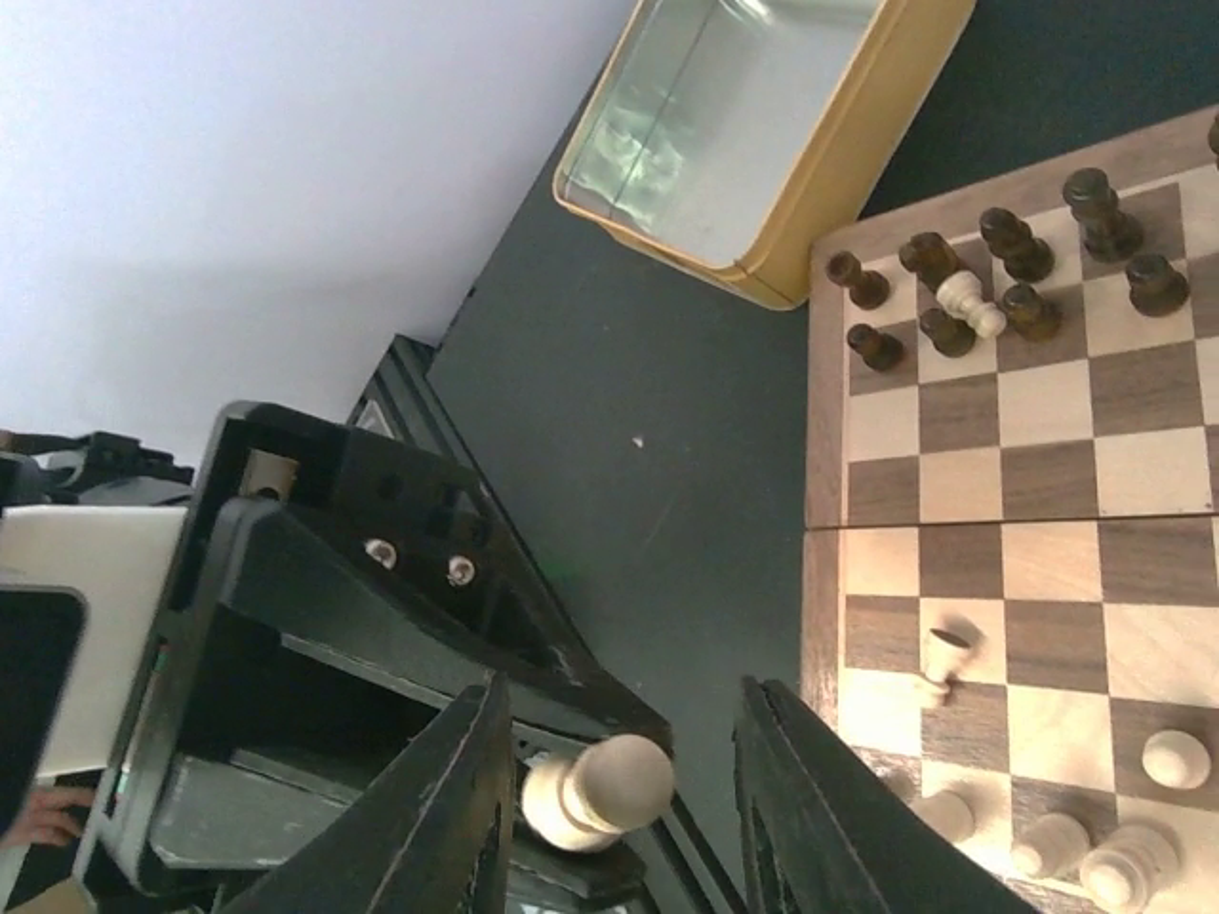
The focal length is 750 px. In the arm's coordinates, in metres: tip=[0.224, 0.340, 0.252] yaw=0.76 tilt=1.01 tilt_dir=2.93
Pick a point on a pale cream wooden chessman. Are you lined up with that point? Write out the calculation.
Pale cream wooden chessman: pixel (581, 800)
Spot straight below the gripper: (642, 718)
Offset right in the picture ≈ -0.007 m
Offset up in the picture ≈ -0.010 m
Picture right, in the arm's axes = (cos(yaw), sin(yaw)) = (cos(0.76), sin(0.76)) = (0.725, 0.689)
Picture up, in the arm's axes = (-sin(yaw), cos(yaw)) = (-0.689, 0.725)
Move = offset right × picture right + offset up × picture up = -0.007 × (0.725, 0.689) + (-0.010) × (-0.689, 0.725) = (0.002, -0.012) m
New position = tip + move = (0.224, 0.340) + (0.002, -0.012) = (0.226, 0.328) m
Length of the move = √(0.002² + (-0.012)²) = 0.012 m
Lined up (within 0.02 m)? 0.012 < 0.02, so yes
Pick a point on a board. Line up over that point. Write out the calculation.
Board: pixel (1014, 494)
Spot straight below the gripper: (642, 718)
Offset right in the picture ≈ -0.003 m
Offset up in the picture ≈ 0.075 m
Picture right, in the arm's axes = (cos(yaw), sin(yaw)) = (cos(0.76), sin(0.76)) = (0.725, 0.689)
Picture up, in the arm's axes = (-sin(yaw), cos(yaw)) = (-0.689, 0.725)
Move = offset right × picture right + offset up × picture up = -0.003 × (0.725, 0.689) + 0.075 × (-0.689, 0.725) = (-0.054, 0.052) m
New position = tip + move = (0.224, 0.340) + (-0.054, 0.052) = (0.170, 0.392) m
Length of the move = √((-0.054)² + 0.052²) = 0.075 m
Already lined up (within 0.02 m)? 0.075 ≥ 0.02, so no
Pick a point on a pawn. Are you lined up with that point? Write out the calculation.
Pawn: pixel (1157, 286)
Spot straight below the gripper: (642, 718)
Offset right in the picture ≈ 0.055 m
Offset up in the picture ≈ 0.129 m
Picture right, in the arm's axes = (cos(yaw), sin(yaw)) = (cos(0.76), sin(0.76)) = (0.725, 0.689)
Picture up, in the arm's axes = (-sin(yaw), cos(yaw)) = (-0.689, 0.725)
Move = offset right × picture right + offset up × picture up = 0.055 × (0.725, 0.689) + 0.129 × (-0.689, 0.725) = (-0.049, 0.131) m
New position = tip + move = (0.224, 0.340) + (-0.049, 0.131) = (0.175, 0.471) m
Length of the move = √((-0.049)² + 0.131²) = 0.140 m
Lined up (within 0.02 m)? 0.140 ≥ 0.02, so no
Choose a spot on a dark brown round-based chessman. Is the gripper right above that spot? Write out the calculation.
Dark brown round-based chessman: pixel (865, 284)
Spot straight below the gripper: (642, 718)
Offset right in the picture ≈ -0.043 m (measured in the arm's xy plane; from this camera angle, the point appears right of the landing spot)
Offset up in the picture ≈ 0.173 m
Picture right, in the arm's axes = (cos(yaw), sin(yaw)) = (cos(0.76), sin(0.76)) = (0.725, 0.689)
Picture up, in the arm's axes = (-sin(yaw), cos(yaw)) = (-0.689, 0.725)
Move = offset right × picture right + offset up × picture up = -0.043 × (0.725, 0.689) + 0.173 × (-0.689, 0.725) = (-0.150, 0.096) m
New position = tip + move = (0.224, 0.340) + (-0.150, 0.096) = (0.074, 0.436) m
Length of the move = √((-0.150)² + 0.096²) = 0.178 m
Lined up (within 0.02 m)? 0.178 ≥ 0.02, so no
